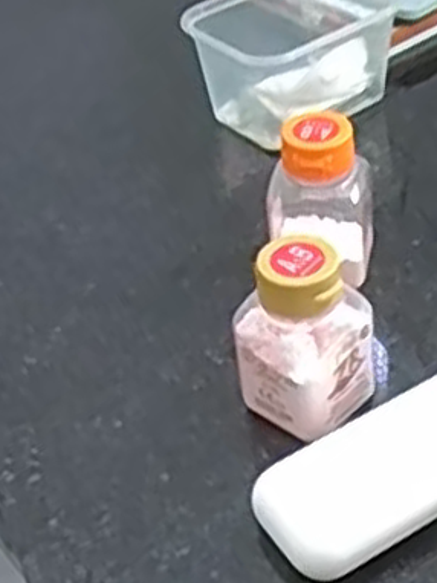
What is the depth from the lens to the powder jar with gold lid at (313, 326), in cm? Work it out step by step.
Edges: (303, 234), (305, 443)
True size across the view ≈ 7.7 cm
Apparent size = √((305 − 303)² + (443 − 234)²) = 209 px
Focal length ≈ 980 px
Distance = focal length × true size ÷ apparent size = 980 × 7.7 ÷ 209 = 36.1 cm
